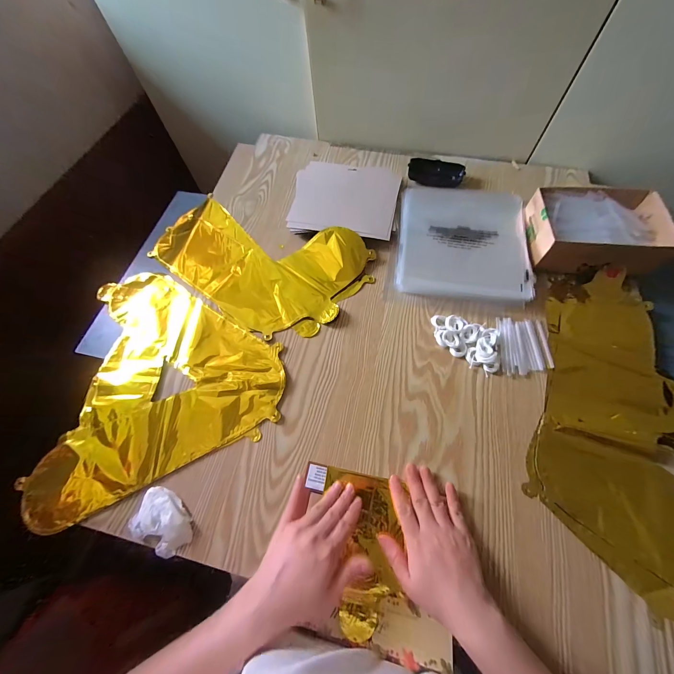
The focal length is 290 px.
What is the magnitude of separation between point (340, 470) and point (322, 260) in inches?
13.83

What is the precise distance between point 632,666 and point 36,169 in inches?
55.54

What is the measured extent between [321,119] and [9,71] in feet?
2.30

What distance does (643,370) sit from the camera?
432mm

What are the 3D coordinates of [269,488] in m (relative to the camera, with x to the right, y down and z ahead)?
(-0.089, 0.200, 0.383)

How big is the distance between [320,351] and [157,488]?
28.9cm

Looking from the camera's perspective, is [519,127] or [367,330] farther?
[519,127]

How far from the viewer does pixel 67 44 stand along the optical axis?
0.72m

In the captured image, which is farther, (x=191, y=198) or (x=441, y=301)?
(x=191, y=198)

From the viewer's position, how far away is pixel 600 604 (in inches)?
12.72

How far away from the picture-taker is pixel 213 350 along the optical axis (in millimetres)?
469

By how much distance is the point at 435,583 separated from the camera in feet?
1.00

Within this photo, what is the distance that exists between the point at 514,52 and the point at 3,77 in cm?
105.4

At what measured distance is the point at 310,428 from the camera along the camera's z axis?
1.358ft

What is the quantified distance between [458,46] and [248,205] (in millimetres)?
492

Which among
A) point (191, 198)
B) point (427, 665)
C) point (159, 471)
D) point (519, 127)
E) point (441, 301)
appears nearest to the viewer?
point (427, 665)

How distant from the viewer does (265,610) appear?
10.68 inches

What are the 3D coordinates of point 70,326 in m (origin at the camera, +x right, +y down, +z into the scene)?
(-0.792, -0.032, 0.859)

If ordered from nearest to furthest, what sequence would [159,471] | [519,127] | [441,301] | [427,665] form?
1. [427,665]
2. [159,471]
3. [441,301]
4. [519,127]

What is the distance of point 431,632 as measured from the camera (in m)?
0.31

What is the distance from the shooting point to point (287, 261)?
0.54 meters

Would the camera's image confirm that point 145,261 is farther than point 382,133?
No

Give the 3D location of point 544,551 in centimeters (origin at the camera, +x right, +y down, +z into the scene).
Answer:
(24.7, 25.4, 34.4)
